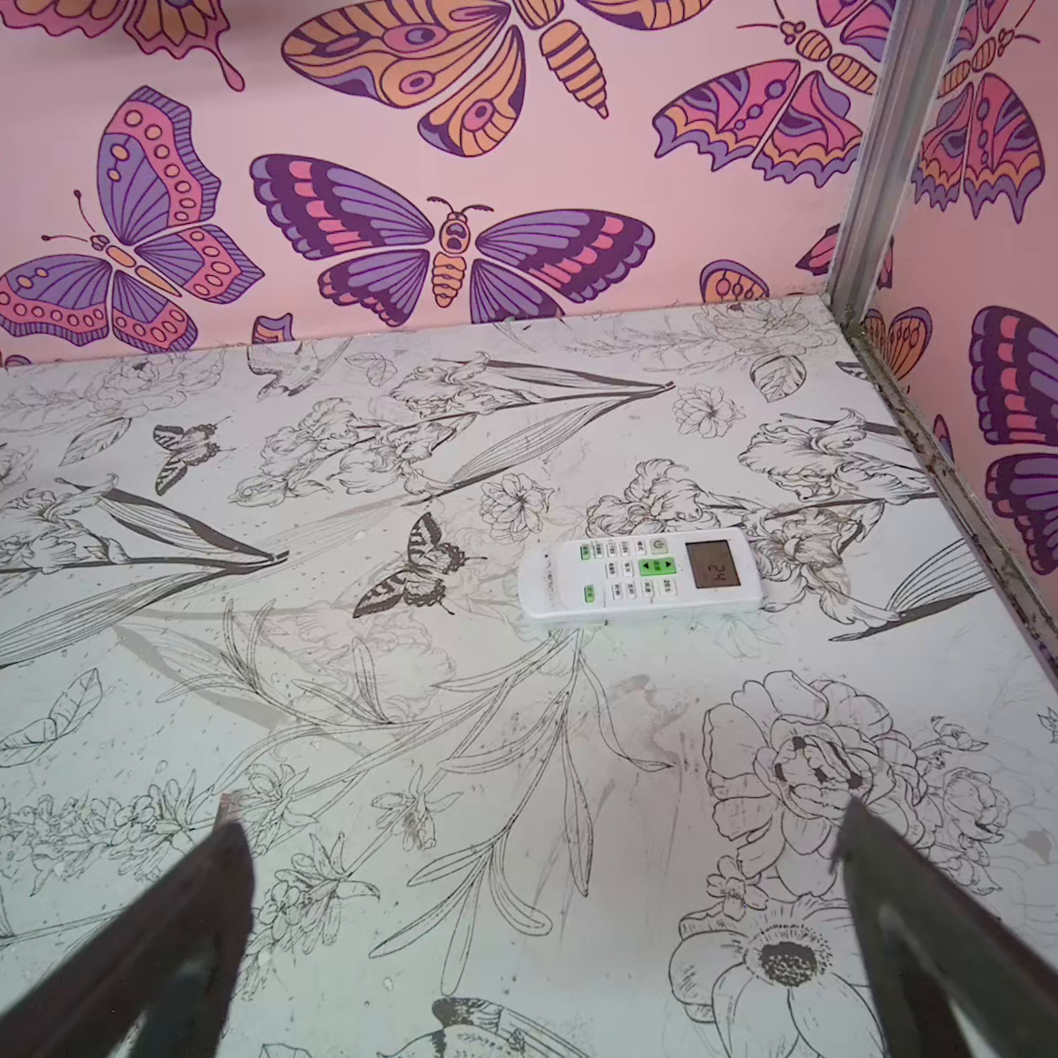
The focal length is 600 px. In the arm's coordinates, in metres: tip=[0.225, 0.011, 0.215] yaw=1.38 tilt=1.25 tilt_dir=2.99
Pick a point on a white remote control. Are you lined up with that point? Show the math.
White remote control: pixel (614, 578)
Spot straight below the gripper: (595, 1034)
Error right in the picture ≈ 0.026 m
Error up in the picture ≈ 0.204 m
Picture right, in the arm's axes = (cos(yaw), sin(yaw)) = (cos(1.38), sin(1.38)) = (0.190, 0.982)
Picture up, in the arm's axes = (-sin(yaw), cos(yaw)) = (-0.982, 0.190)
Move = error right * picture right + error up * picture up = 0.026 * (0.190, 0.982) + 0.204 * (-0.982, 0.190) = (-0.195, 0.064) m
Target = tip + move = (0.225, 0.011) + (-0.195, 0.064) = (0.030, 0.075) m
Distance to move = sqrt((-0.195)^2 + 0.064^2) = 0.205 m
Lined up (within 0.02 m)? 0.205 >= 0.02, so no
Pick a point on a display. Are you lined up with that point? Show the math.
Display: pixel (709, 553)
Spot straight below the gripper: (595, 1034)
Error right in the picture ≈ 0.087 m
Error up in the picture ≈ 0.218 m
Picture right, in the arm's axes = (cos(yaw), sin(yaw)) = (cos(1.38), sin(1.38)) = (0.190, 0.982)
Picture up, in the arm's axes = (-sin(yaw), cos(yaw)) = (-0.982, 0.190)
Move = error right * picture right + error up * picture up = 0.087 * (0.190, 0.982) + 0.218 * (-0.982, 0.190) = (-0.198, 0.127) m
Target = tip + move = (0.225, 0.011) + (-0.198, 0.127) = (0.027, 0.138) m
Distance to move = sqrt((-0.198)^2 + 0.127^2) = 0.235 m
Lined up (within 0.02 m)? 0.235 >= 0.02, so no
